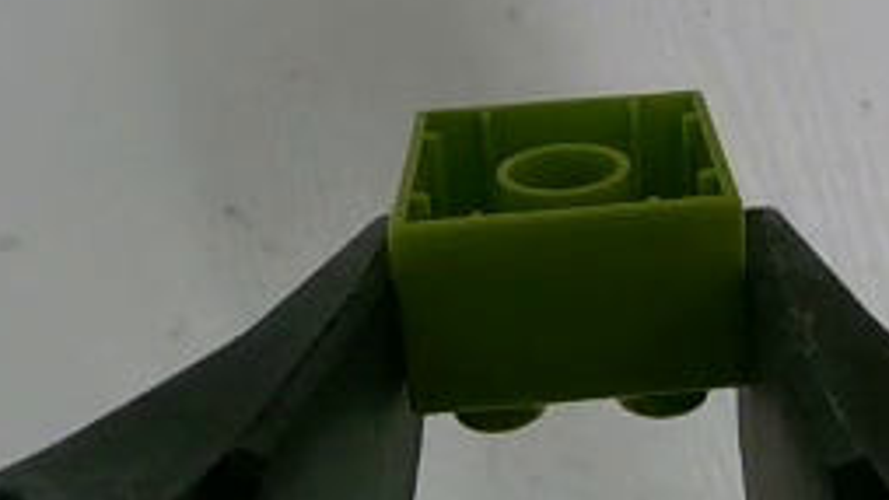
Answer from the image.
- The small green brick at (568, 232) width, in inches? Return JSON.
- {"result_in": 1.3}
